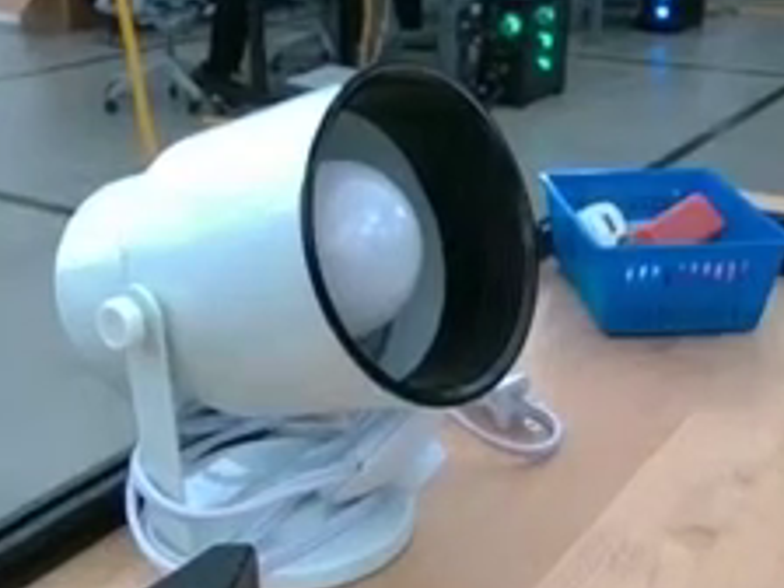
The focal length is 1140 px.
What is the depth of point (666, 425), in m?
0.537
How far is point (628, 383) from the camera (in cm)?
57.7
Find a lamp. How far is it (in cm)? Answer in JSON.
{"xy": [299, 267], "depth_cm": 32.0}
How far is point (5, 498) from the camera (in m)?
2.014
